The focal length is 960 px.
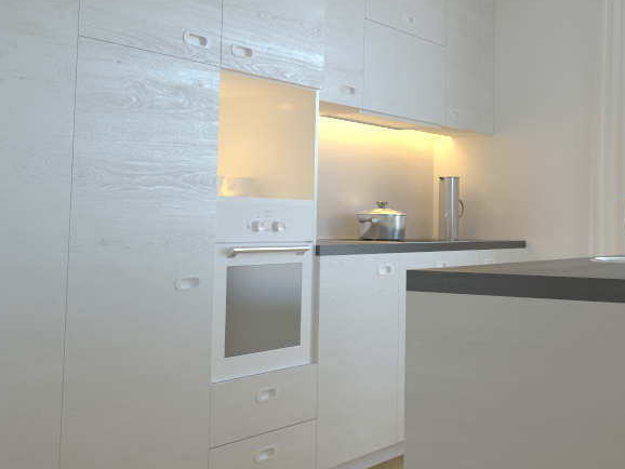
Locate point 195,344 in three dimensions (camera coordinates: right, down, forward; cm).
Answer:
(-37, 35, 314)

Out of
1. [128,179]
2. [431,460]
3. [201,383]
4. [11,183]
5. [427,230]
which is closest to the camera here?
[431,460]

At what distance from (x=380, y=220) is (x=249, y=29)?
5.47 ft

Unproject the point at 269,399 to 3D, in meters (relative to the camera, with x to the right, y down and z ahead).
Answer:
(-0.15, 0.57, 3.46)

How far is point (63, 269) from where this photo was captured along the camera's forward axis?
2.70m

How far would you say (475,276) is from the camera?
5.72 feet

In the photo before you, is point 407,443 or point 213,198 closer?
point 407,443

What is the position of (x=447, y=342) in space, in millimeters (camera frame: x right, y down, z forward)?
(249, 198, 1780)

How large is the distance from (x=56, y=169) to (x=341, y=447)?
1746mm

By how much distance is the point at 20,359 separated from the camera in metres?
2.60

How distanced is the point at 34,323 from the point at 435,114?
2.73 m

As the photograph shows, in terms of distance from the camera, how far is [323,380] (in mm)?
3729

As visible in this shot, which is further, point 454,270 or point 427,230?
point 427,230

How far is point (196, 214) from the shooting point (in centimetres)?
312

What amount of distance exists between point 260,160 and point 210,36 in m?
0.79

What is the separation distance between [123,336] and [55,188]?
50 centimetres

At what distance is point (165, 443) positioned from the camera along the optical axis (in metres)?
3.05

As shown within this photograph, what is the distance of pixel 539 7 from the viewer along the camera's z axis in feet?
17.2

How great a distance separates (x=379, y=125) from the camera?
4.91 m

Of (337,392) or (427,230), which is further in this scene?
(427,230)

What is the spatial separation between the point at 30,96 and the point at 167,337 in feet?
2.85

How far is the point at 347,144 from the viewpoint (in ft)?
16.1

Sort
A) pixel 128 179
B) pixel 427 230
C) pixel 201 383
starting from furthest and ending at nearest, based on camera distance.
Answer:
pixel 427 230 > pixel 201 383 > pixel 128 179
